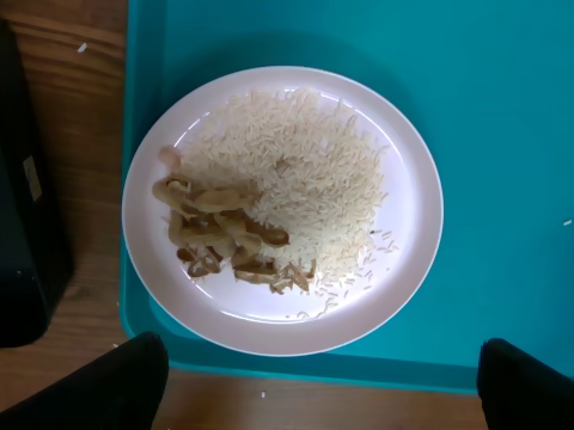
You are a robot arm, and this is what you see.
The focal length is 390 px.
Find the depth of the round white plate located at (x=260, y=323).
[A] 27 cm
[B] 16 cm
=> A
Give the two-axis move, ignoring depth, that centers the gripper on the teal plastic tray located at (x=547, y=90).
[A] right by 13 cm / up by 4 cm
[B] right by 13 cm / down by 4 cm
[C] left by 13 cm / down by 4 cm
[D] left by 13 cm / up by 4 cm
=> A
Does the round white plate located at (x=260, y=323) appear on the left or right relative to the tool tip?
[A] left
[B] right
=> A
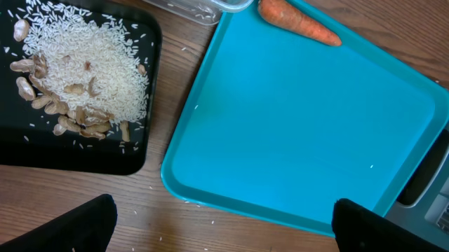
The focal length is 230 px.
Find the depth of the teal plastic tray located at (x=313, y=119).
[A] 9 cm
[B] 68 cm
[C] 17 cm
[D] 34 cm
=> D
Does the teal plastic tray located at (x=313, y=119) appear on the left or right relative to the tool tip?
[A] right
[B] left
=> A
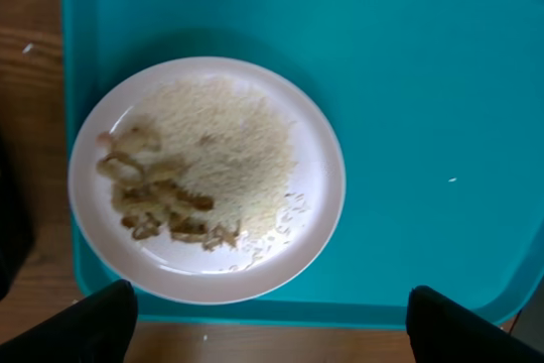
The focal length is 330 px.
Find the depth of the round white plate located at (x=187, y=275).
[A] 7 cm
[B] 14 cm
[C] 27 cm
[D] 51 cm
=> C
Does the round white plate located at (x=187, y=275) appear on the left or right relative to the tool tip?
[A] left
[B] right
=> A
